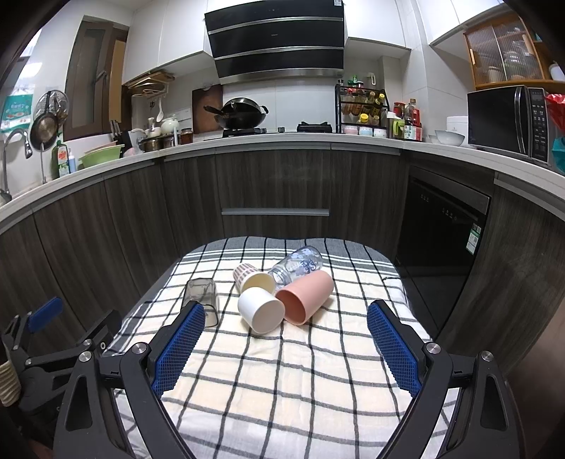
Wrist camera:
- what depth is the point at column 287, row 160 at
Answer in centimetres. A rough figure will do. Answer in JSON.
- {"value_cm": 101}
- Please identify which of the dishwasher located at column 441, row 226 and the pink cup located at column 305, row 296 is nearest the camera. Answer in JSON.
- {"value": "pink cup"}
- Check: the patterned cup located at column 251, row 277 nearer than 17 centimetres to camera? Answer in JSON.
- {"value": false}
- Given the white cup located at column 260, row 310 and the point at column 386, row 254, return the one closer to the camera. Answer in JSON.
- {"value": "white cup located at column 260, row 310"}
